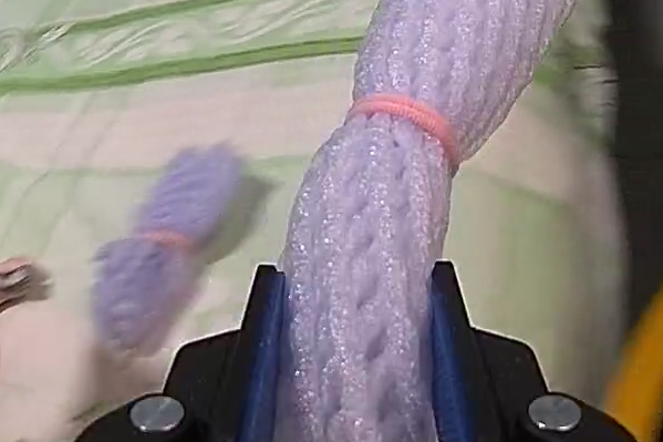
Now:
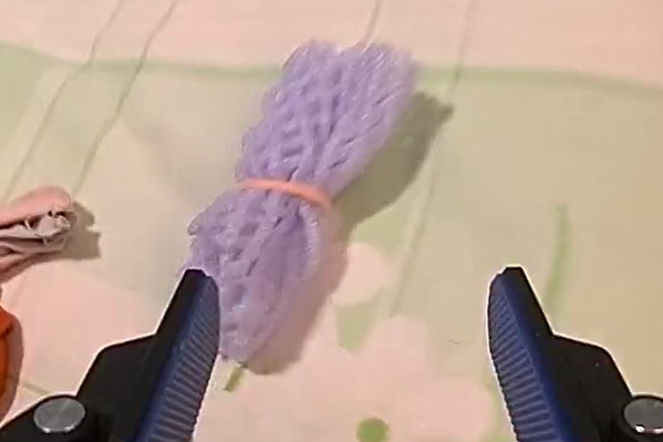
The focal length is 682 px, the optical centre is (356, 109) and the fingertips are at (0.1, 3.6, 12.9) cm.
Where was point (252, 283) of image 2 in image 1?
[131, 292]
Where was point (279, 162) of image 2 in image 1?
[157, 221]
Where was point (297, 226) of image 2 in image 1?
[168, 259]
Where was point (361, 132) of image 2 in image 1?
[210, 200]
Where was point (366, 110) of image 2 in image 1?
[214, 186]
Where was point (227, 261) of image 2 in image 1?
[109, 278]
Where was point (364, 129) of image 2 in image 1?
[212, 198]
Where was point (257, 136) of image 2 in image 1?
[145, 208]
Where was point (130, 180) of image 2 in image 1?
[76, 248]
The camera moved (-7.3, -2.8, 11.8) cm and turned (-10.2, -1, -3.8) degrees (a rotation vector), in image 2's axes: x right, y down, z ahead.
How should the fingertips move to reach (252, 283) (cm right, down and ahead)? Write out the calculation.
Same point in image 1: (131, 292)
Lens distortion: too large to triangulate
Depth ≈ 20.5 cm
Right of the camera ≈ -3.2 cm
Down from the camera ≈ 5.4 cm
Offset = (right, down, depth) − fingertips = (-3.2, 5.4, 20.5) − (0.1, 3.6, 12.9) = (-3.3, 1.8, 7.6) cm
Would closing now pinch that exact spot? no
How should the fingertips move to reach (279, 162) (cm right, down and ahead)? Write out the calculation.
Same point in image 1: (157, 221)
Lens distortion: too large to triangulate
Depth ≈ 23.4 cm
Right of the camera = (x − centre x) × depth / focal length = (279 − 356) × 23.4 / 682 = -2.6 cm
Down from the camera = (y − centre y) × depth / focal length = (162 − 109) × 23.4 / 682 = 1.8 cm
Offset = (right, down, depth) − fingertips = (-2.6, 1.8, 23.4) − (0.1, 3.6, 12.9) = (-2.7, -1.8, 10.5) cm
Would closing now pinch that exact spot? no
